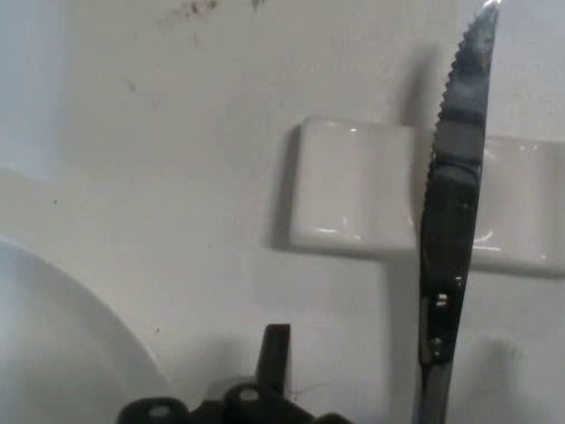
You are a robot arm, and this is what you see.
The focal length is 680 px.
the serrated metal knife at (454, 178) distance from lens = 20.1cm
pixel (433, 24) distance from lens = 22.7cm
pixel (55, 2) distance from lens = 22.4cm
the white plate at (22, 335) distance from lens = 20.6cm
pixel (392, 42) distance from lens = 22.6cm
